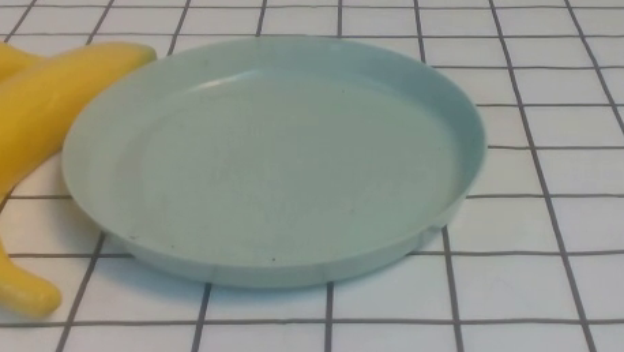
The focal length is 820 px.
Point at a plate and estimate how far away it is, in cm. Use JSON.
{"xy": [262, 163], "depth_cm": 39.0}
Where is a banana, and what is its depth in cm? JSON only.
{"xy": [12, 126], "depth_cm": 36.5}
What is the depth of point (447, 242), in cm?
35.2
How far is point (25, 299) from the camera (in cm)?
30.3
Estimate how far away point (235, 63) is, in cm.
44.5
